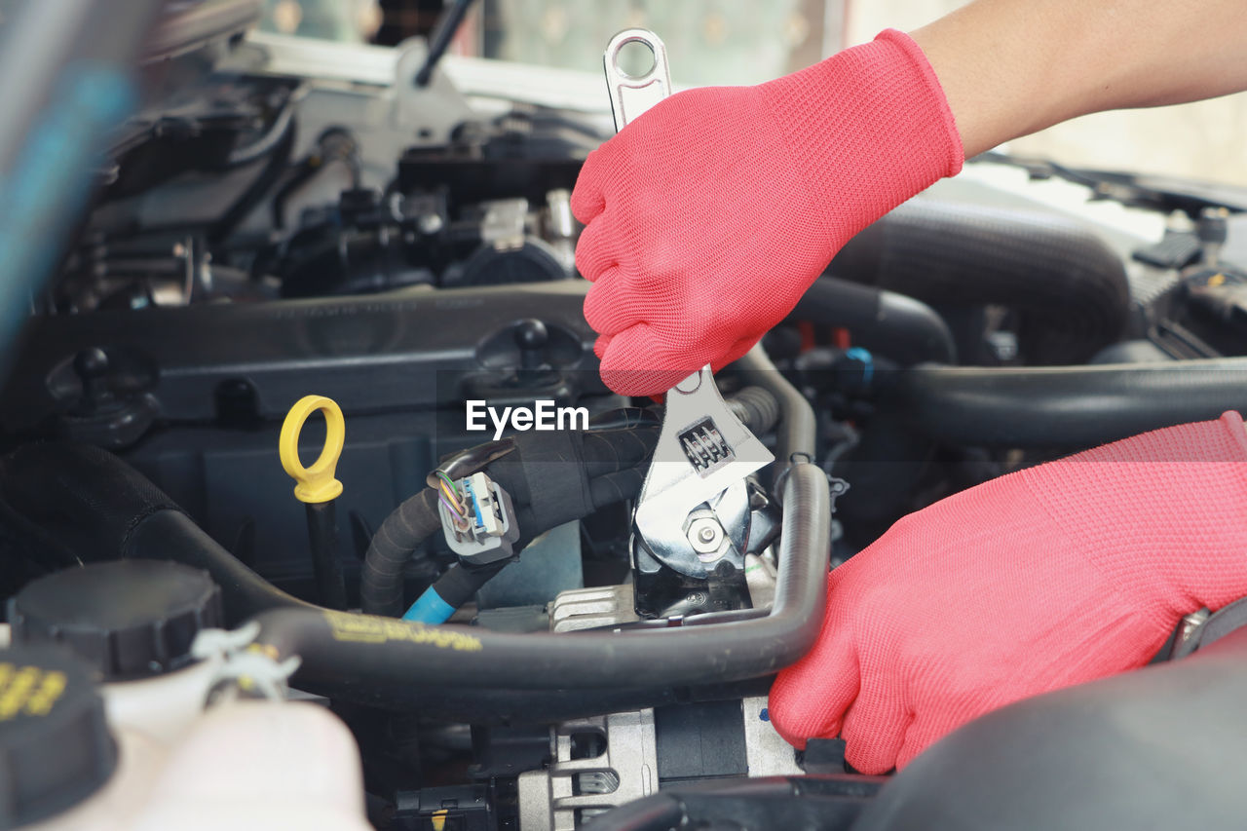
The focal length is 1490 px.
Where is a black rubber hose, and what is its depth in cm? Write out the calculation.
Position in the image: (577, 654)
Edge pixels: (297, 674), (826, 599)
Apparent size = √((826 − 297)² + (674 − 599)²) = 534 px
Real size ≈ 18.8 cm
Distance from the camera = focal length × real size ÷ apparent size = 1490 × 18.8 ÷ 534 = 52.5 cm
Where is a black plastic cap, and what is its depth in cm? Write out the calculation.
Position in the image: (119, 616)
Edge pixels: (9, 616), (223, 616)
Apparent size = 223 − 9 = 214 px
Real size ≈ 6.6 cm
Distance from the camera = focal length × real size ÷ apparent size = 1490 × 6.6 ÷ 214 = 46.0 cm
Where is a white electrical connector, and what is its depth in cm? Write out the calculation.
Position in the image: (480, 520)
Edge pixels: (472, 474), (486, 561)
Apparent size = √((486 − 472)² + (561 − 474)²) = 88 px
Real size ≈ 3.7 cm
Distance from the camera = focal length × real size ÷ apparent size = 1490 × 3.7 ÷ 88 = 62.6 cm
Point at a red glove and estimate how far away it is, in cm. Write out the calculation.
Position in the image: (747, 203)
Edge pixels: (590, 322), (930, 67)
Apparent size = √((930 − 590)² + (322 − 67)²) = 425 px
Real size ≈ 19.4 cm
Distance from the camera = focal length × real size ÷ apparent size = 1490 × 19.4 ÷ 425 = 68.0 cm
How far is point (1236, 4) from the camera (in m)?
0.706
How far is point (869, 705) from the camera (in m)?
0.596
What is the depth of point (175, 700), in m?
0.456
